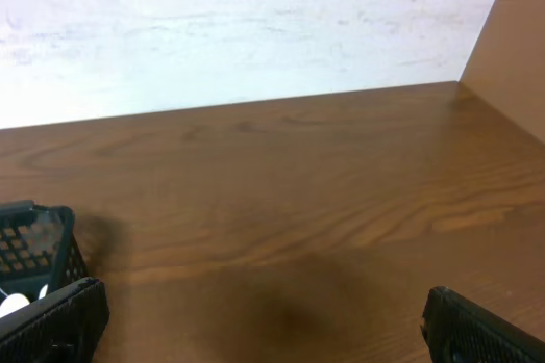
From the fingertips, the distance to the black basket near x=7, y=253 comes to 34 cm.
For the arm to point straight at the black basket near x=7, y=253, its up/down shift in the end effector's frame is 12 cm down.
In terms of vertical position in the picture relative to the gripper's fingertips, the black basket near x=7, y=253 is further up.
